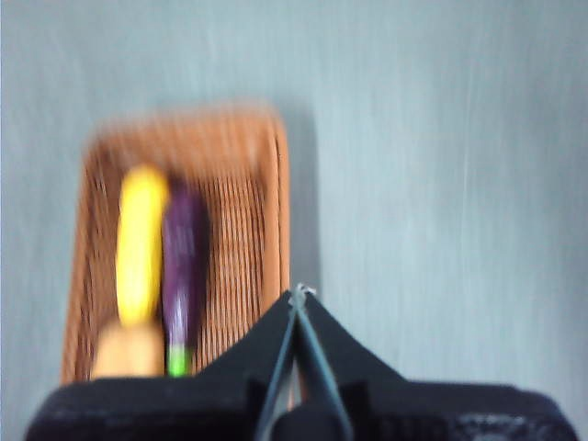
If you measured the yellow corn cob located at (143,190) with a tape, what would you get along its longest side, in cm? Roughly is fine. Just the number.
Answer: 14
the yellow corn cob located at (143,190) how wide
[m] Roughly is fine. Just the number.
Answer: 0.04
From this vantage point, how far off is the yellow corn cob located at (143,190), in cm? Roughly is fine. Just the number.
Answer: 38
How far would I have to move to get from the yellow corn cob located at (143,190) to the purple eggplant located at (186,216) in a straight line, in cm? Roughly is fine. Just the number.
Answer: 5
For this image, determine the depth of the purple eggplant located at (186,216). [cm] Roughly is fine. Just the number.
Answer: 36
